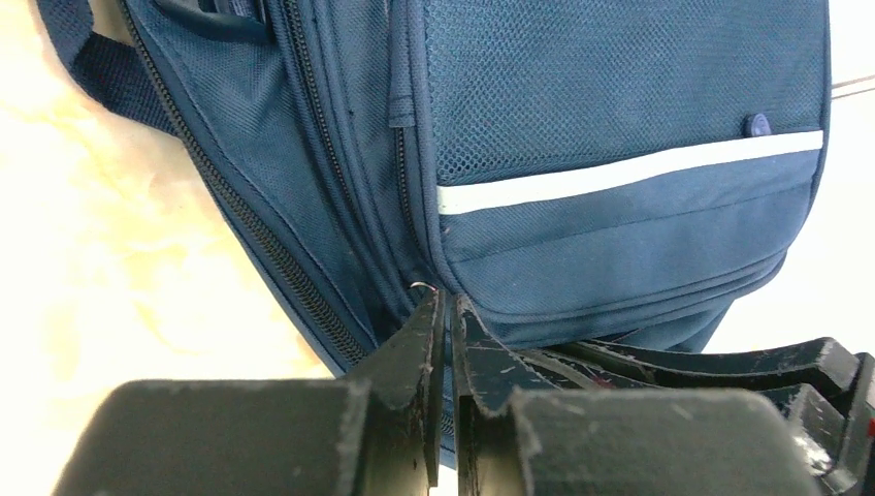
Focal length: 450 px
| the bag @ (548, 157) lateral offset from the fingertips (millimeters) | right by 36 |
| the grey reflective strip @ (465, 198) lateral offset from the fingertips (millimeters) | right by 7 |
| the zipper @ (281, 258) lateral offset from the fingertips (millimeters) | left by 53 |
| the grey reflective strip @ (465, 198) ahead of fingertips along the gripper's axis (millimeters) | 23 |
| fingers to the zipper @ (281, 258) forward along the gripper's pointing direction (millimeters) | 9 |
| tool tip to the bag along axis (millimeters) | 44 |
